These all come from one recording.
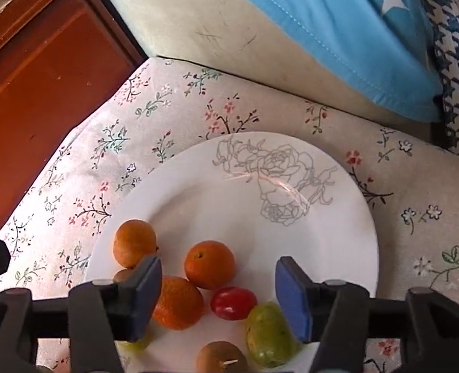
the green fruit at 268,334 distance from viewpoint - 18.3 cm
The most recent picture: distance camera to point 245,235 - 25.2 cm
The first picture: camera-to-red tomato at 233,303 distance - 21.1 cm
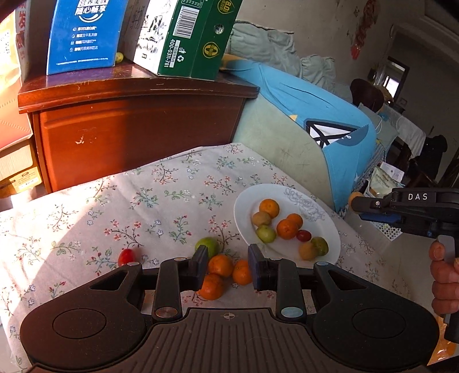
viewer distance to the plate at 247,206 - 36.0 cm
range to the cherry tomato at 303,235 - 33.2 cm
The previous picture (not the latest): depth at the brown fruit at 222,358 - 18.5 cm
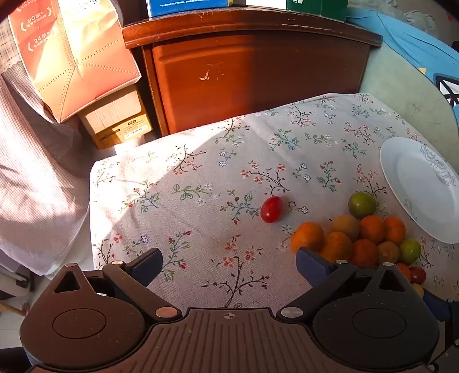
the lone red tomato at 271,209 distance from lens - 20.2 cm
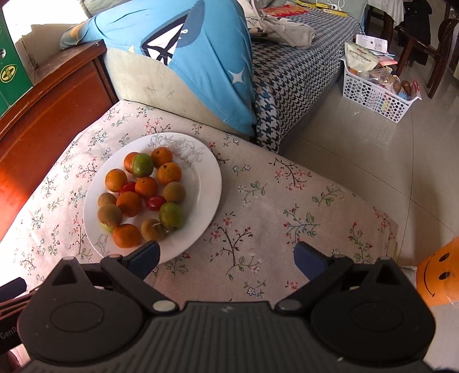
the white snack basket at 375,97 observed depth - 76.7 cm
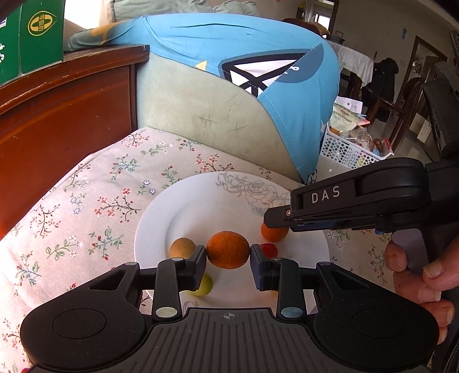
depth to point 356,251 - 23.5 cm
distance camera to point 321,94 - 22.6 cm
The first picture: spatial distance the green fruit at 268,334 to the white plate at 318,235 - 6.8 cm
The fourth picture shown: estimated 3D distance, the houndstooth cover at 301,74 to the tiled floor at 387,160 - 55.1 cm
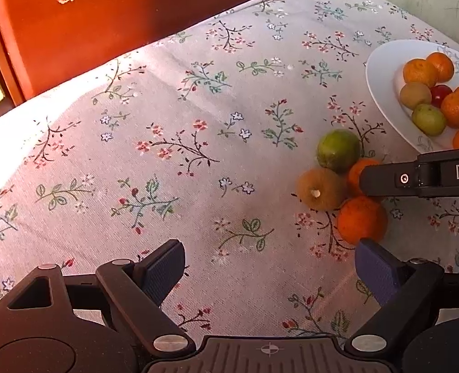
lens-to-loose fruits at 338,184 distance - 19.8 cm
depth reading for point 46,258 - 18.2 cm
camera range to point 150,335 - 6.7 cm
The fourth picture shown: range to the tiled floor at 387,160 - 68.4 cm
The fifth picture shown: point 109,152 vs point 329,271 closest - point 329,271
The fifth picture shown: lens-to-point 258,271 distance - 10.5 cm
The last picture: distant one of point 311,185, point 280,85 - point 280,85
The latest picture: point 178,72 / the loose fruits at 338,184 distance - 17.1 cm
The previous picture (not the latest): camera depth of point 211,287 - 17.0 cm
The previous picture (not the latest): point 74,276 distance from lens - 16.3 cm
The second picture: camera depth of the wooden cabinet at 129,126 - 31.5 cm
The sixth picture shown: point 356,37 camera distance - 33.0 cm
